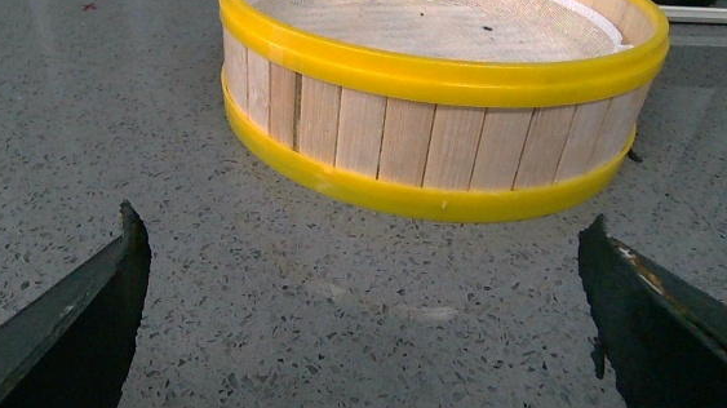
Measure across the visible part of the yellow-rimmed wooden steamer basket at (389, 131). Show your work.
Physical span ≈ 17.9 cm
Edge pixels: (225, 53), (641, 106)
Apparent span = √((641 - 225)² + (106 - 53)²) = 419 px
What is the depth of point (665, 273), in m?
0.084
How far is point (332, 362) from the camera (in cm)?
15.1
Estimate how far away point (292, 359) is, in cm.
15.0
